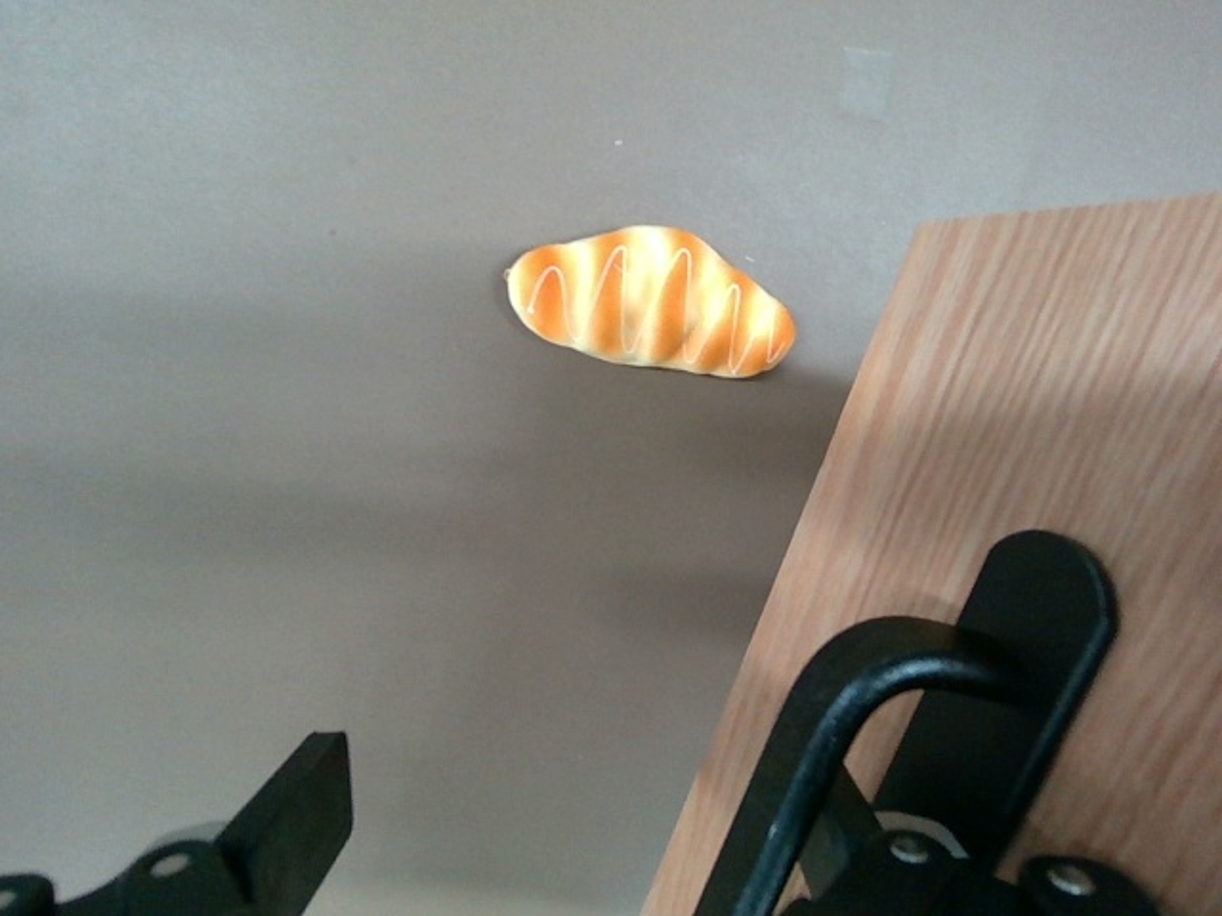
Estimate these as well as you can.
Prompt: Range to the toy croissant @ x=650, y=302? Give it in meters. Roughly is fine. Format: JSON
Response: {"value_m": 0.32}

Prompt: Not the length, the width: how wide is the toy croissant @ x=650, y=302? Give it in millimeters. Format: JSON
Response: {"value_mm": 61}

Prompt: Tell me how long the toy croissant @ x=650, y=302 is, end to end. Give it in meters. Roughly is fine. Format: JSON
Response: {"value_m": 0.13}

